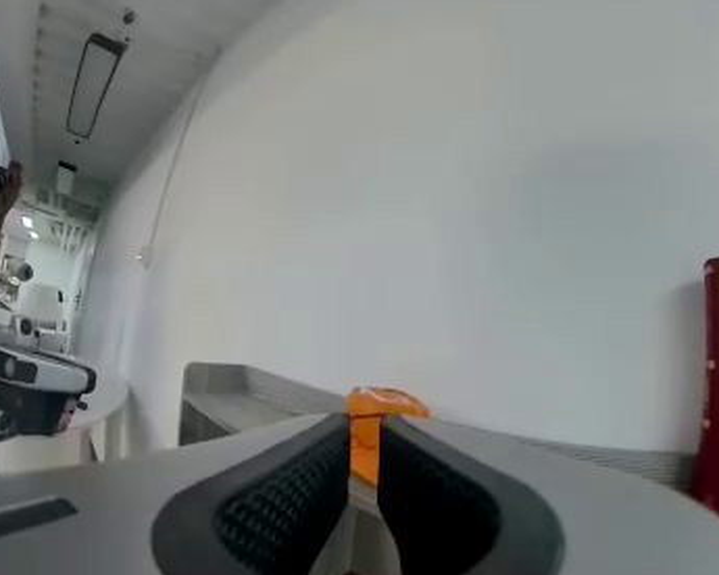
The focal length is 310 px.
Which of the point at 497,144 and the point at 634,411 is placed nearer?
the point at 634,411

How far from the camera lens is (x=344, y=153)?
0.567m

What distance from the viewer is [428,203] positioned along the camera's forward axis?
428 mm

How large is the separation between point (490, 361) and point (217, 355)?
0.625 metres

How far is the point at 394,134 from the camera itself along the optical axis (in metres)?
0.495

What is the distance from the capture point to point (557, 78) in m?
0.329

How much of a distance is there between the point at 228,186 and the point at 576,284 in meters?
0.918

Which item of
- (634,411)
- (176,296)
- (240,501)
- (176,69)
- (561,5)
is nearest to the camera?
(240,501)

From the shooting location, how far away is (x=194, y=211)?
1034 millimetres

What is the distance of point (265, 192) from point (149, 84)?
2.104 m

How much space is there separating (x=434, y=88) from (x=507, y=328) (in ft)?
1.325

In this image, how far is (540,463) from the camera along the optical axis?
0.066m

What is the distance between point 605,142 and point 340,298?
42.5 centimetres

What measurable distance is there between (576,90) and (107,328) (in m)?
2.551

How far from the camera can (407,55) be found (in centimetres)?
51.7

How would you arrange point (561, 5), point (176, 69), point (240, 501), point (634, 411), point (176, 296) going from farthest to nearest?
point (176, 69), point (176, 296), point (561, 5), point (634, 411), point (240, 501)

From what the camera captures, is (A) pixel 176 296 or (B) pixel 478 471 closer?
(B) pixel 478 471

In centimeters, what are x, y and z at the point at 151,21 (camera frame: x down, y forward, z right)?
(-151.3, 126.7, -122.6)

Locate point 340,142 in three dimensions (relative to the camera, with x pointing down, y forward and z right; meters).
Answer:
(-0.287, 0.584, -0.039)

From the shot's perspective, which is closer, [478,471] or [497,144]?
[478,471]

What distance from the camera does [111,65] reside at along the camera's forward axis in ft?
3.866

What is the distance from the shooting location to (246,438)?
0.270 feet

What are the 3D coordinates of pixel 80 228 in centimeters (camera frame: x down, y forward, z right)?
(-90.7, 411.9, -457.8)
